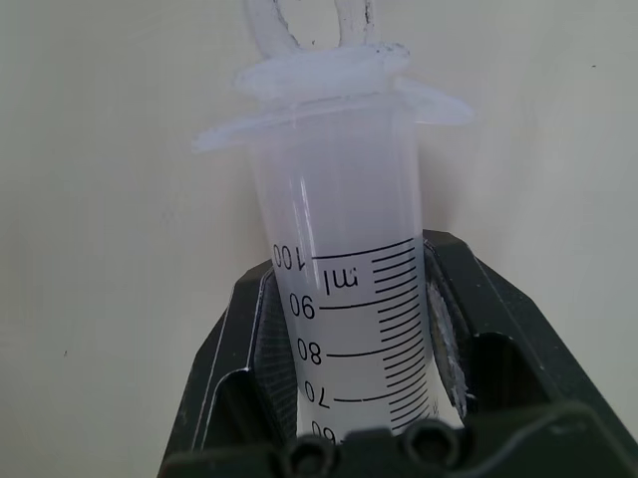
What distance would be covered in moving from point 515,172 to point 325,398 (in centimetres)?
7.5

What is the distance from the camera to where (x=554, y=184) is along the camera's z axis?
10.4cm

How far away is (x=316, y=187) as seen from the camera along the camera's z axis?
0.073 m

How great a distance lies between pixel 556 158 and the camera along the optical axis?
103 millimetres

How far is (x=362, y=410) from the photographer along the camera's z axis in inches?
3.15

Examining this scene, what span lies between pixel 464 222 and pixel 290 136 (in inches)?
2.19

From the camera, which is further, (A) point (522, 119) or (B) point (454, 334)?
(A) point (522, 119)

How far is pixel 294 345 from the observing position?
0.270 feet

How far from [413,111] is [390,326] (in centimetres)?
4.3

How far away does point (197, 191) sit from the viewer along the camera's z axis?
0.106m

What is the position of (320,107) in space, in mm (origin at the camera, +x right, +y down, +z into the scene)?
(1, -23, 69)

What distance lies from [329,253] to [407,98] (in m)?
0.033

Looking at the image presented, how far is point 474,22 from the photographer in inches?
3.83

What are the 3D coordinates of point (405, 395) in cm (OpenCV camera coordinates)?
(1.9, 3.3, 8.1)

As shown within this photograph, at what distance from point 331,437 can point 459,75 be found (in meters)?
0.091

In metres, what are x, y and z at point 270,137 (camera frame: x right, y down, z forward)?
(-0.008, -0.019, 0.073)

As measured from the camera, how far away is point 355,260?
0.242ft

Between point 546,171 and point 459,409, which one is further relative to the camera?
point 546,171

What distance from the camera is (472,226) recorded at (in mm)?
103

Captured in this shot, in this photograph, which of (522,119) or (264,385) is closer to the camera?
(264,385)

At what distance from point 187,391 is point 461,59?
0.318ft
